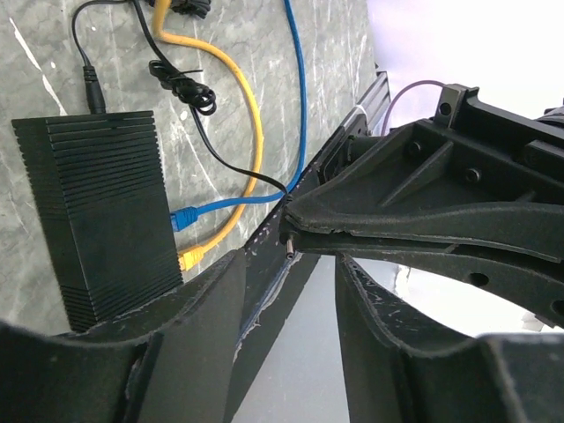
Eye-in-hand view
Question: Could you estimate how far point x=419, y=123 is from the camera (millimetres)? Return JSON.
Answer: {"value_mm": 173}

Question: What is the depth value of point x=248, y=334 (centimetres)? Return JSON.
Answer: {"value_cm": 37.2}

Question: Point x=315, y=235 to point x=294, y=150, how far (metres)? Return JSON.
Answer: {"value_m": 0.312}

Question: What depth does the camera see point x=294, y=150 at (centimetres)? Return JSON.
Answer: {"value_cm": 44.9}

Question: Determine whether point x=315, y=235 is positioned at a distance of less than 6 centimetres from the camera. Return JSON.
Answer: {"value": false}

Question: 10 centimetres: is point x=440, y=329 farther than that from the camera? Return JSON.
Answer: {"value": false}

